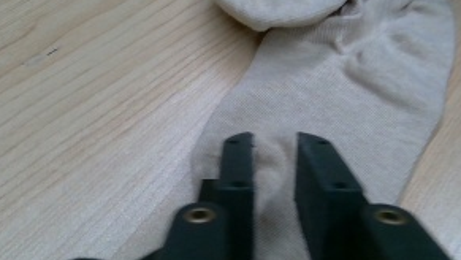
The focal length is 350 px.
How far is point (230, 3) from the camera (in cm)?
16.1
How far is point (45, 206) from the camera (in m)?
0.128
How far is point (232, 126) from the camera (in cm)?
13.1
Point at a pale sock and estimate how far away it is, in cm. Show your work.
Position in the image: (344, 81)
Opposite edges: (249, 68), (408, 176)
Size in the image = sqrt((408 - 249)^2 + (176 - 68)^2) = 192 px
Physical size ≈ 8.0 cm
Distance from the camera = focal length * physical size / size in the image = 350 * 8.0 / 192 = 14.6 cm
